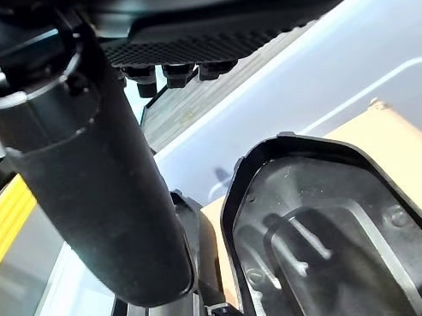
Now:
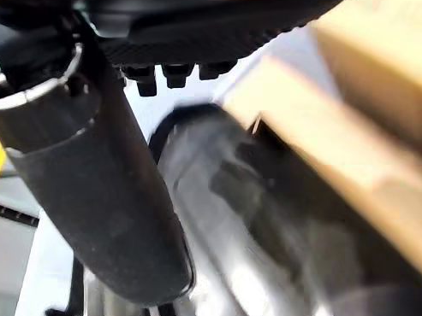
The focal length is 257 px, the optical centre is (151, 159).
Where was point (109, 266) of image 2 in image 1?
on the gripper
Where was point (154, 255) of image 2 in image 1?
on the gripper
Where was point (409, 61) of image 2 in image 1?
out of view
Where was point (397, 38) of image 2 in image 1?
out of view
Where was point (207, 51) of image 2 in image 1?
on the gripper
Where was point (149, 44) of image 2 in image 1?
on the gripper
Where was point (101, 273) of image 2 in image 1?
on the gripper
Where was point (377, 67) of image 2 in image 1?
out of view
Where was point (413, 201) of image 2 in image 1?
out of view
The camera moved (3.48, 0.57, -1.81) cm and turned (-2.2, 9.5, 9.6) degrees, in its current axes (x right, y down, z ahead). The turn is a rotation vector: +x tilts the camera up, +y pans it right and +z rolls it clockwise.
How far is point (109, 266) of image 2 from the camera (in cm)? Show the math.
In image 1: it moves with the camera, so can't triangulate
Depth ≈ 7.8 cm
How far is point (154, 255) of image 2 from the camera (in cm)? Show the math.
In image 1: it moves with the camera, so can't triangulate
Depth ≈ 7.9 cm
